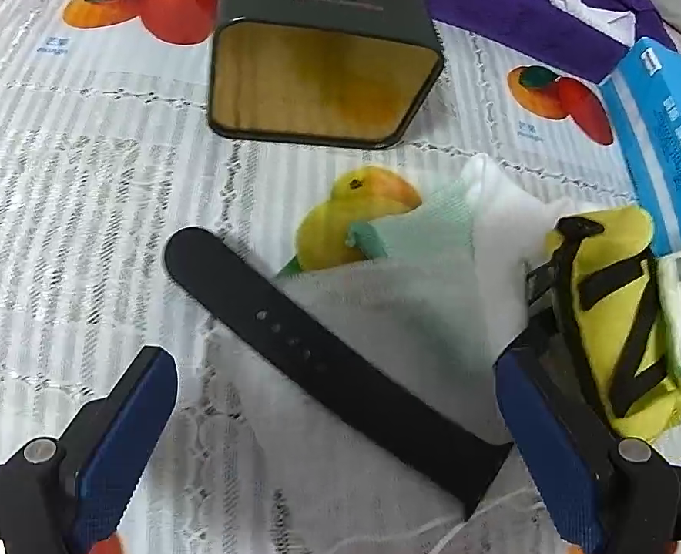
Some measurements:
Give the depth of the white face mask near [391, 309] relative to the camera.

16.5 centimetres

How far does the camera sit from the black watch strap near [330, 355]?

15.0 centimetres

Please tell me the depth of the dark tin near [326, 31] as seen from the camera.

13.5 centimetres

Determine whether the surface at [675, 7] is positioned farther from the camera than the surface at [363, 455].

yes

